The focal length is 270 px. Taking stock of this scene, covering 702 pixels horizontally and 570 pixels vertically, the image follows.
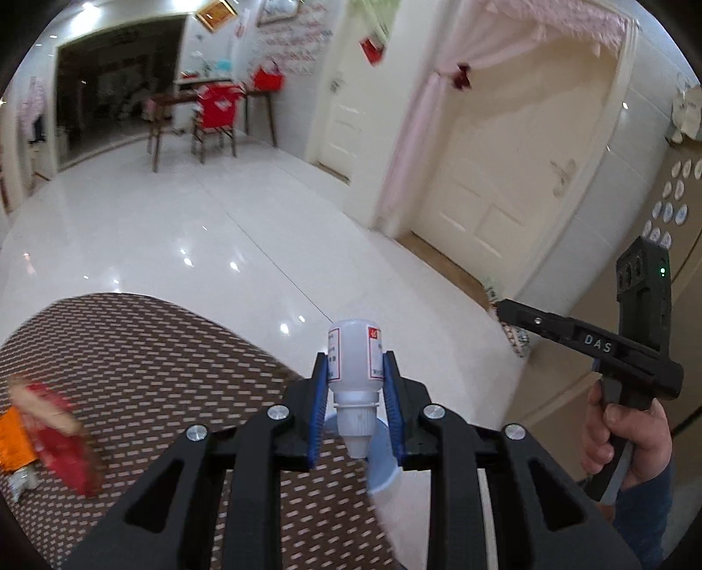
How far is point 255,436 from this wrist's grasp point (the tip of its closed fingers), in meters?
0.07

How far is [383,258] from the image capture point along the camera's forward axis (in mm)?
1730

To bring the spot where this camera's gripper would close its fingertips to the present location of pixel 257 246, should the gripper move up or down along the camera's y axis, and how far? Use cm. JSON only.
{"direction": "up", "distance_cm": 31.8}

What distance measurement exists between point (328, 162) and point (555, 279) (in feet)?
7.90

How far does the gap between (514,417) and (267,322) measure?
1.19 meters

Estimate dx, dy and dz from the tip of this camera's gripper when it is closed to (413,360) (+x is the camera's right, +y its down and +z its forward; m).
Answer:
(0.271, 0.275, 1.077)

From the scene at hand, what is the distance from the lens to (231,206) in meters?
1.77

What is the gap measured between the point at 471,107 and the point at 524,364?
5.336ft

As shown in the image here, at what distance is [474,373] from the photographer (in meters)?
1.23

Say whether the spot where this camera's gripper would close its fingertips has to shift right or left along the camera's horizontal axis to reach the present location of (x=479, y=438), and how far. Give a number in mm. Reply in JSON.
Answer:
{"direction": "right", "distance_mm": 37}

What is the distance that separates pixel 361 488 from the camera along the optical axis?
0.593 feet

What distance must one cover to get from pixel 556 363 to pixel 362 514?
120.9 centimetres

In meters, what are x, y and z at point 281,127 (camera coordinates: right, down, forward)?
(-0.896, -2.008, 2.732)

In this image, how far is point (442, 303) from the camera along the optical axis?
1555 millimetres

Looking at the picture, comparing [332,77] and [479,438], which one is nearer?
[479,438]

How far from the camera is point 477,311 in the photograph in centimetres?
158.9

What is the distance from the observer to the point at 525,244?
1.46 metres

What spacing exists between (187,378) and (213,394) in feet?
0.10

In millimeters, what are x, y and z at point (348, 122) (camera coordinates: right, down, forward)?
(-64, -1663, 2237)

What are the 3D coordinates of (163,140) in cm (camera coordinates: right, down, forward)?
(-273.7, -218.9, 266.9)

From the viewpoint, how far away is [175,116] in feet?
9.09

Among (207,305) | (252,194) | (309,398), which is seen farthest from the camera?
(252,194)

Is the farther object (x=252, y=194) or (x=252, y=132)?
(x=252, y=132)

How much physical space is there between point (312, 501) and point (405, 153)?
1720 mm

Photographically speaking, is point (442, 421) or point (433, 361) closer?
point (442, 421)

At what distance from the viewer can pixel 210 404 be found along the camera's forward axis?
189mm

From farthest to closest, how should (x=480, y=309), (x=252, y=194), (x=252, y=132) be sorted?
1. (x=252, y=132)
2. (x=252, y=194)
3. (x=480, y=309)
